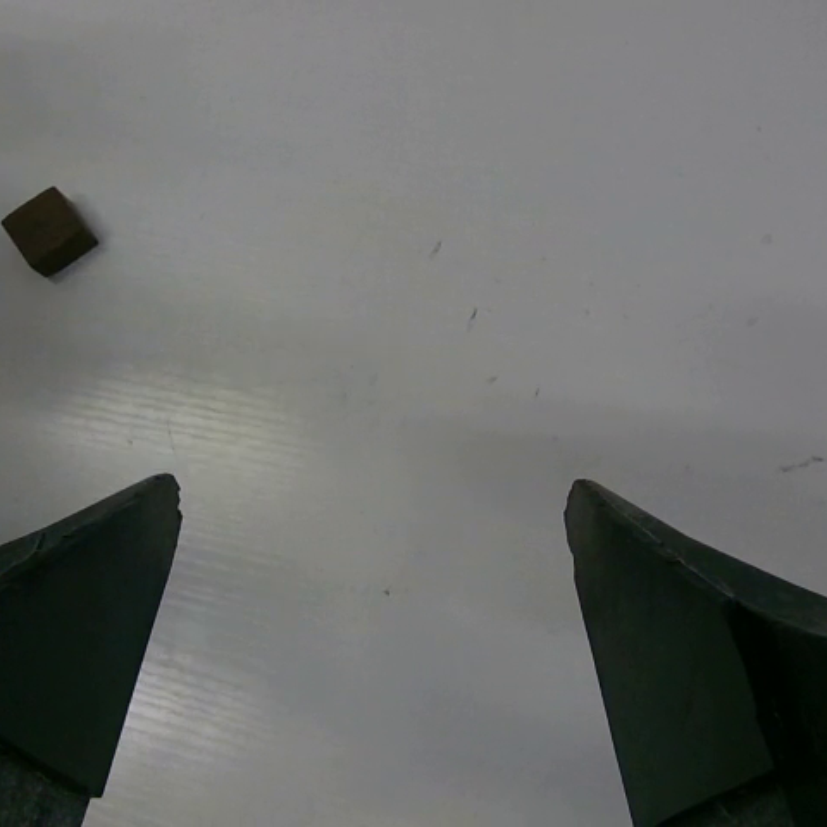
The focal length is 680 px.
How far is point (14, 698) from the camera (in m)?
0.087
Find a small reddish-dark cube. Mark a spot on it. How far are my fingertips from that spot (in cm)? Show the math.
Where the fingertips would meet: at (370, 494), depth ≈ 14.9 cm
Small reddish-dark cube: at (45, 228), depth ≈ 29.9 cm
Ahead = object depth - fingertip depth = 29.9 - 14.9 = 15.0 cm
Right of the fingertips ≈ -15.0 cm
Down from the fingertips ≈ -9.9 cm
Total distance = sqrt(ahead^2 + right^2 + down^2) = sqrt(15.0^2 + (-15.0)^2 + (-9.9)^2) = 23.4 cm
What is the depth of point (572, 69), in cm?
31.7
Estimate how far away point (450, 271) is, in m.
0.301
